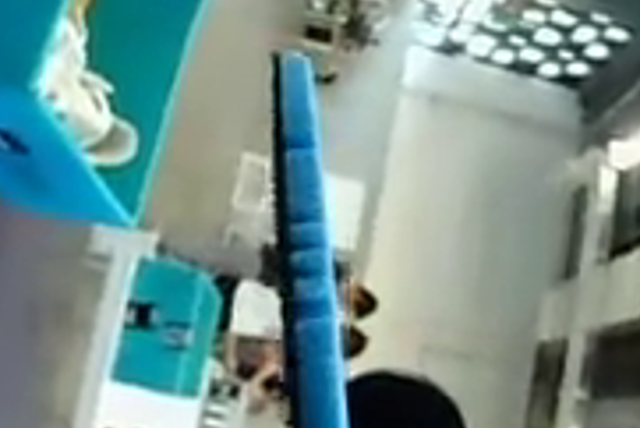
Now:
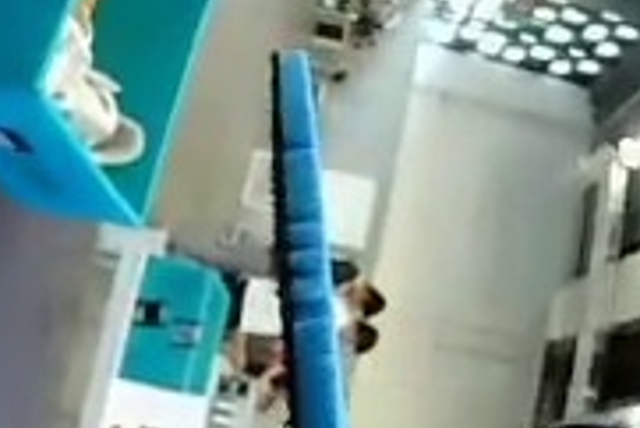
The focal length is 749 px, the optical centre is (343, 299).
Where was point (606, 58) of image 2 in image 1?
[595, 59]
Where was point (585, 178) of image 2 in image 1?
[574, 180]
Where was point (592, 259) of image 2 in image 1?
[581, 261]
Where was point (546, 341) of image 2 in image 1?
[536, 343]
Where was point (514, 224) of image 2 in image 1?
[504, 226]
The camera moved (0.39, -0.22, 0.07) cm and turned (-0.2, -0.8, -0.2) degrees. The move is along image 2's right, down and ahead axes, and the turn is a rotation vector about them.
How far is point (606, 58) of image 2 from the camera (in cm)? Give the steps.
In image 1: (595, 59)
Lens distortion: too large to triangulate
Depth ≈ 843.4 cm
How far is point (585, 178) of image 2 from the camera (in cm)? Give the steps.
In image 1: (574, 180)
Lens distortion: too large to triangulate
Depth ≈ 848.4 cm
